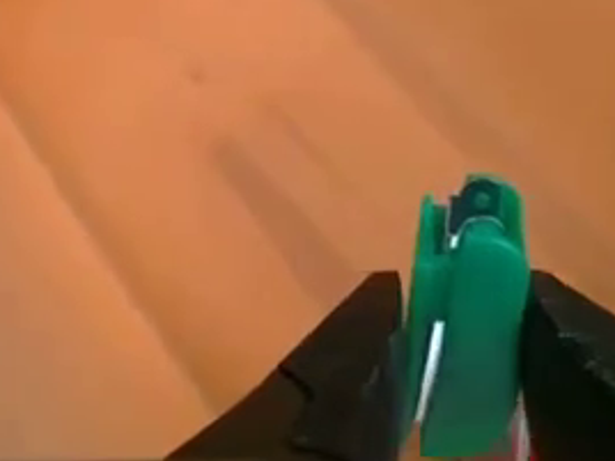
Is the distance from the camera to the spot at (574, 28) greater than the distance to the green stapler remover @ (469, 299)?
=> yes
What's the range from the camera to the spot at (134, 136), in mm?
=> 185 mm
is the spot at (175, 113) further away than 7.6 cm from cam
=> yes
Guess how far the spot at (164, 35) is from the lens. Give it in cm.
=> 18.6 cm
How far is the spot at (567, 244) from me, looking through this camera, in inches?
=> 5.7 in
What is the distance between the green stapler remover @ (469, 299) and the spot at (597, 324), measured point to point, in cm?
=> 1.7 cm
